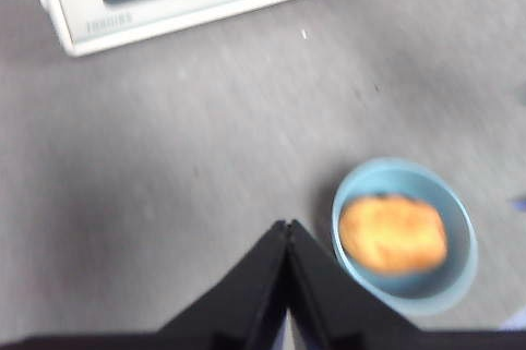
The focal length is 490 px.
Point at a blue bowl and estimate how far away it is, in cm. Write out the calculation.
Position in the image: (432, 291)
Edges: (345, 177), (463, 294)
Apparent size = sqrt((463 - 345)^2 + (294 - 177)^2) = 166 px
Physical size ≈ 13.1 cm
Depth = focal length * physical size / apparent size = 490 * 13.1 / 166 = 38.7 cm
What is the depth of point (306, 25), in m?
0.555
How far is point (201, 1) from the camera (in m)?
0.485
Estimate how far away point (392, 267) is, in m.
0.404
